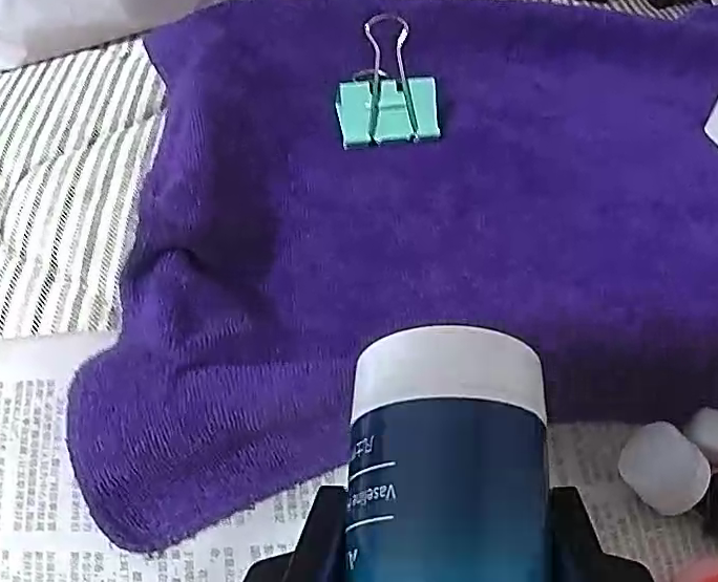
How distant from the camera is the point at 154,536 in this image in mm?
172

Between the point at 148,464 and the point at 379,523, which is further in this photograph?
the point at 148,464

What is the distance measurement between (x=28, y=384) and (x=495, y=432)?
0.171m

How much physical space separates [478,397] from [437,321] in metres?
0.120

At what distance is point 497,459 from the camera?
0.310ft

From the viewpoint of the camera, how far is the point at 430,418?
0.098m

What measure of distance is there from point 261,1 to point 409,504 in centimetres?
26.5

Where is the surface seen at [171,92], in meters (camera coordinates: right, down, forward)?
(-0.079, -0.082, 0.251)

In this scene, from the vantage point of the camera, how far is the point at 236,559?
17.3 centimetres

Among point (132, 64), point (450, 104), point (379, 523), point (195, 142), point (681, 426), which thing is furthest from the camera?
point (132, 64)

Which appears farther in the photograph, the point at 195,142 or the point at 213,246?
the point at 195,142

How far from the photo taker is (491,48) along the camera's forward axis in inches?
12.01

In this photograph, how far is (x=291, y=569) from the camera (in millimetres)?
87

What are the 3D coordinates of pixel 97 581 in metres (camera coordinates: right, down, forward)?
(-0.080, 0.083, 0.165)

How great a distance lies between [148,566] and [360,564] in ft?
0.353

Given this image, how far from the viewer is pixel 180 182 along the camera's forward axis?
20.7cm

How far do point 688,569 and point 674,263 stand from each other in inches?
5.09

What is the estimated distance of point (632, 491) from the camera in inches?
7.32

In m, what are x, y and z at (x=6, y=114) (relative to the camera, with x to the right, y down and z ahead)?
(-0.188, -0.095, 0.296)

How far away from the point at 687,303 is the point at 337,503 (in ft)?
0.592

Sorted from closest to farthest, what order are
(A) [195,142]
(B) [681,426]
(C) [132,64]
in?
(B) [681,426], (A) [195,142], (C) [132,64]

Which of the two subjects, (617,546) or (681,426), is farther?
(681,426)

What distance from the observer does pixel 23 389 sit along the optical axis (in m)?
0.199
